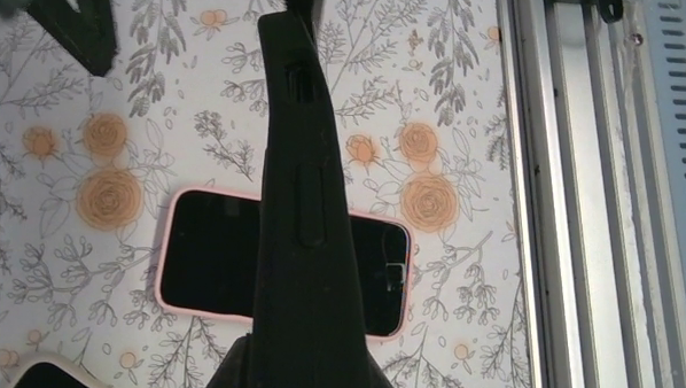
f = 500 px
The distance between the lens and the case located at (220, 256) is 288mm.
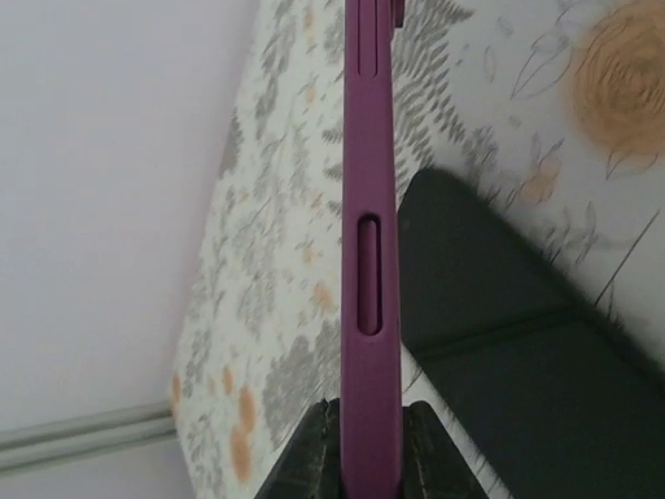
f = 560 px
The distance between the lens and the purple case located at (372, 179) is 79mm.
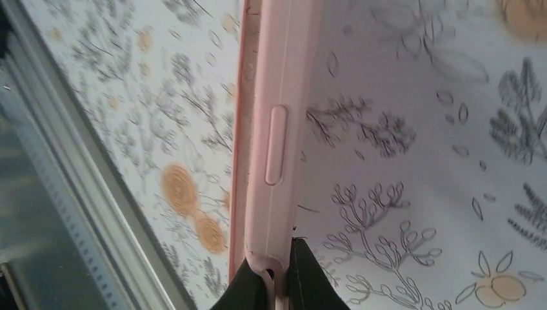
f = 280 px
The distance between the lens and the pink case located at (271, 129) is 61mm.
